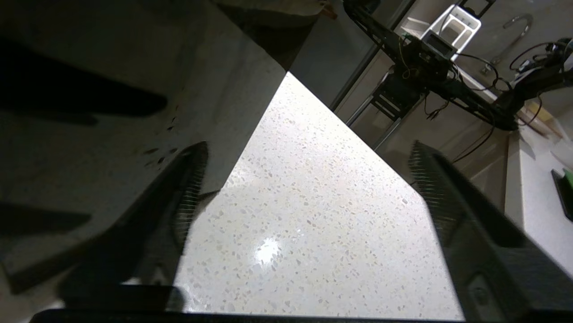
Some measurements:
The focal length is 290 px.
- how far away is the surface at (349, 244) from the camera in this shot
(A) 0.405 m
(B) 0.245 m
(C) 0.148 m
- (B)
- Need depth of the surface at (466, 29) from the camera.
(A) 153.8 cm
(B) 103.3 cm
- (B)
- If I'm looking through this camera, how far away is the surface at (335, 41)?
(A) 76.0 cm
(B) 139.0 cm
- (B)
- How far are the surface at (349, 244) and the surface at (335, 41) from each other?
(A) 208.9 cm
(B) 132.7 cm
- (B)
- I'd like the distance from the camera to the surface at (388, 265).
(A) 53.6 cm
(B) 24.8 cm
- (B)
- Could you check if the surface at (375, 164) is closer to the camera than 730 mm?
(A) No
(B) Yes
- (B)
